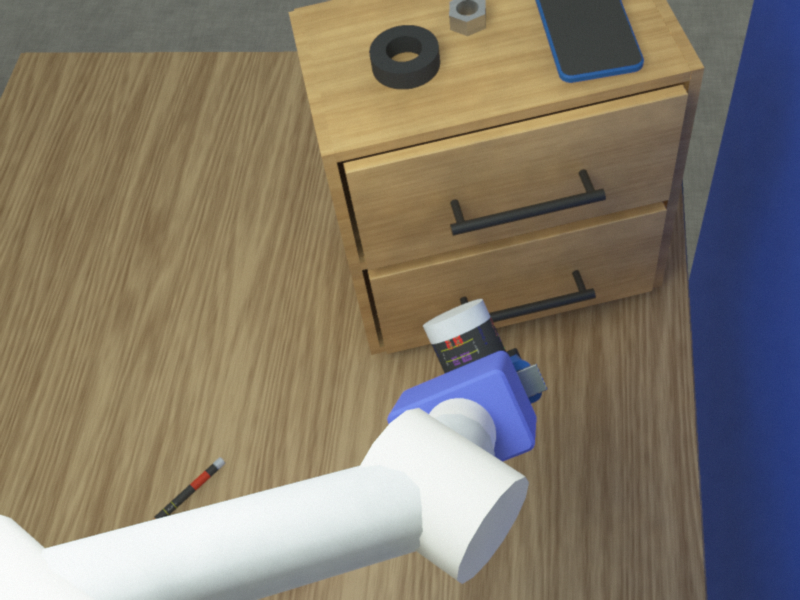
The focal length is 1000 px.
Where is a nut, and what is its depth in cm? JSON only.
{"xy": [469, 21], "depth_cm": 88.8}
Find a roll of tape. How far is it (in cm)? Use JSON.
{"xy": [409, 69], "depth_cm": 85.9}
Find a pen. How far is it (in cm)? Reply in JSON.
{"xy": [190, 489], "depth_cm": 103.0}
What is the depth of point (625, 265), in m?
1.05
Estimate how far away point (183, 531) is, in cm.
45.6
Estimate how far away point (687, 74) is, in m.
0.85
